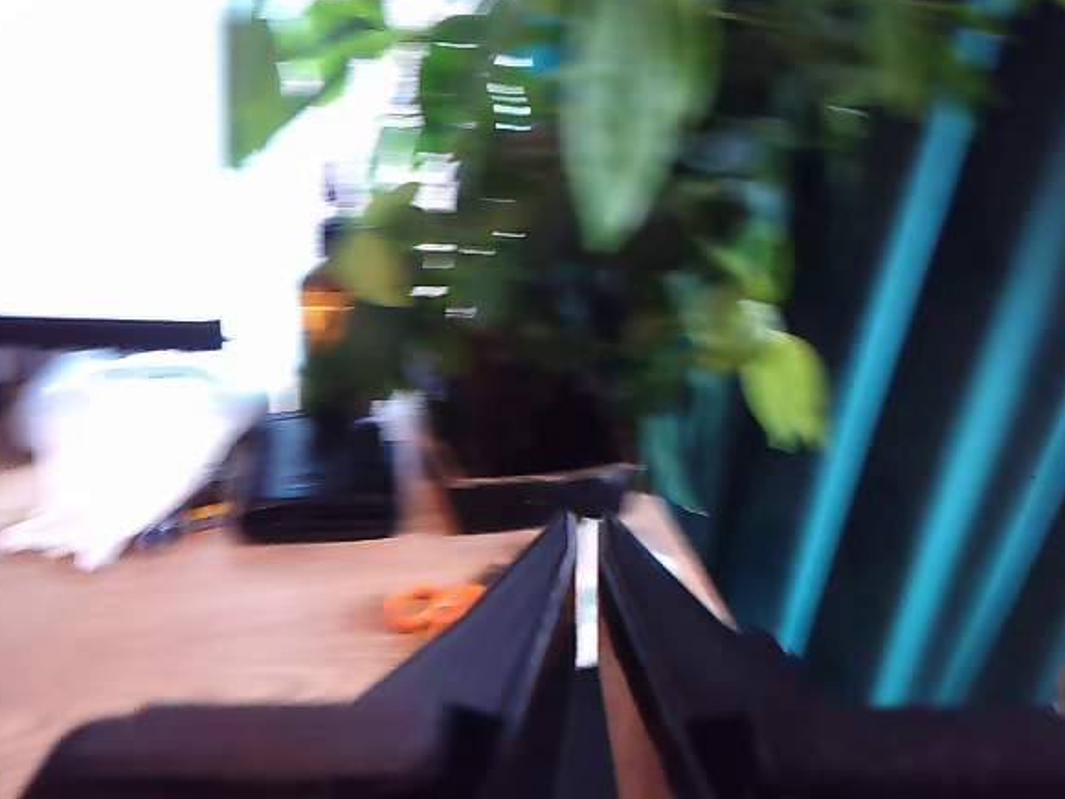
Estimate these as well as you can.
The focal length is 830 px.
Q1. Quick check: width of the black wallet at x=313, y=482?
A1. 9.0 centimeters

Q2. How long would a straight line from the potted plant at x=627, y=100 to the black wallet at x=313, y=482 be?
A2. 33.5 centimeters

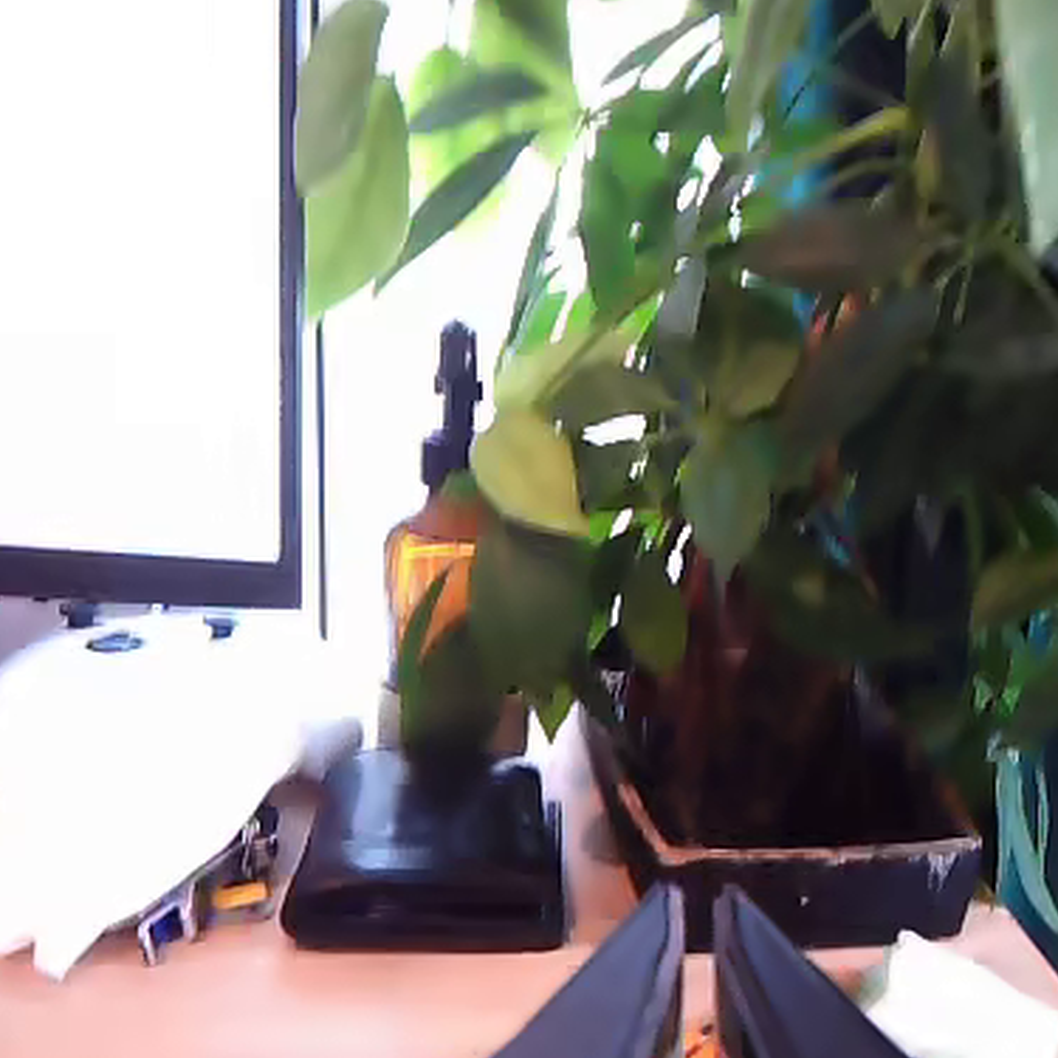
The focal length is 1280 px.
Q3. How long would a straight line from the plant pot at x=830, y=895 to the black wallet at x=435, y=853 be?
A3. 13.6 centimeters

